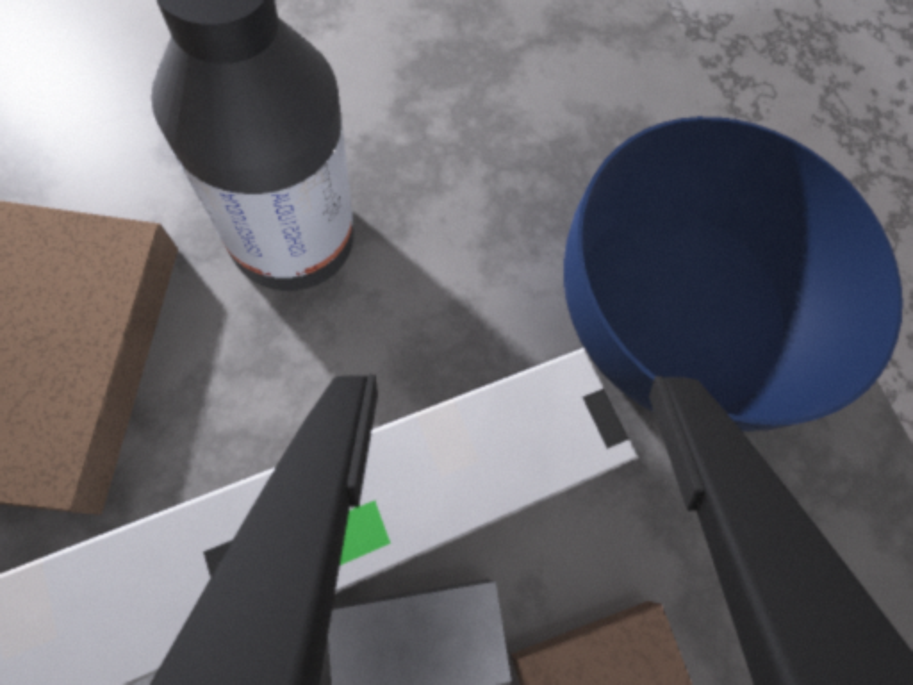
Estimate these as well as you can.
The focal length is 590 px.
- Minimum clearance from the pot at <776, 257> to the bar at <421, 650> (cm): 9 centimeters
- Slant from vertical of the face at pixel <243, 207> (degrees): 0 degrees
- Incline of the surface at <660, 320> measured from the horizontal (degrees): 0 degrees
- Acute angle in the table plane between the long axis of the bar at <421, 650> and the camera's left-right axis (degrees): 9 degrees
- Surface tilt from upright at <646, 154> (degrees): 6 degrees
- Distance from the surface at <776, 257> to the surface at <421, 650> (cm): 24 centimeters
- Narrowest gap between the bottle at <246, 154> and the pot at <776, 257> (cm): 9 centimeters
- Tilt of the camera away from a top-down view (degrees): 20 degrees
